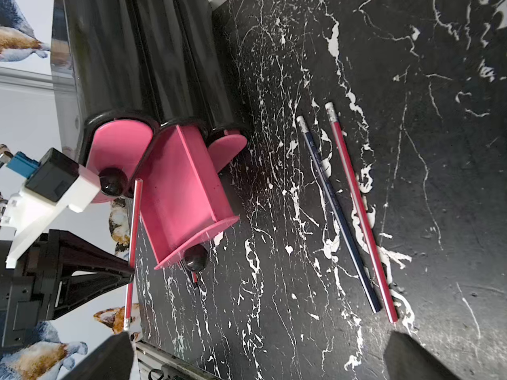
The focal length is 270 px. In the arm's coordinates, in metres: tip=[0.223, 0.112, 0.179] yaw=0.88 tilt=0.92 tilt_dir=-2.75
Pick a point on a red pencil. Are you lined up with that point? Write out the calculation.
Red pencil: at (329, 106)
Where the gripper would land if lowered straight down: (431, 253)
Error right in the image ≈ -0.089 m
Error up in the image ≈ 0.114 m
Image right, in the arm's axes = (cos(yaw), sin(yaw)) = (cos(0.88), sin(0.88)) = (0.637, 0.771)
Image up, in the arm's axes = (-sin(yaw), cos(yaw)) = (-0.771, 0.637)
Move = error right × image right + error up × image up = -0.089 × (0.637, 0.771) + 0.114 × (-0.771, 0.637) = (-0.145, 0.004) m
Target = tip + move = (0.223, 0.112) + (-0.145, 0.004) = (0.078, 0.116) m
Distance to move = √((-0.145)² + 0.004²) = 0.145 m
Lined up (within 0.02 m)? 0.145 ≥ 0.02, so no
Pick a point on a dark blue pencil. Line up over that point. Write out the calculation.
Dark blue pencil: at (321, 176)
Where the gripper would land if lowered straight down: (431, 253)
Error right in the image ≈ -0.096 m
Error up in the image ≈ 0.052 m
Image right, in the arm's axes = (cos(yaw), sin(yaw)) = (cos(0.88), sin(0.88)) = (0.637, 0.771)
Image up, in the arm's axes = (-sin(yaw), cos(yaw)) = (-0.771, 0.637)
Move = error right × image right + error up × image up = -0.096 × (0.637, 0.771) + 0.052 × (-0.771, 0.637) = (-0.101, -0.041) m
Target = tip + move = (0.223, 0.112) + (-0.101, -0.041) = (0.122, 0.071) m
Distance to move = √((-0.101)² + (-0.041)²) = 0.109 m
Lined up already (within 0.02 m)? 0.109 ≥ 0.02, so no
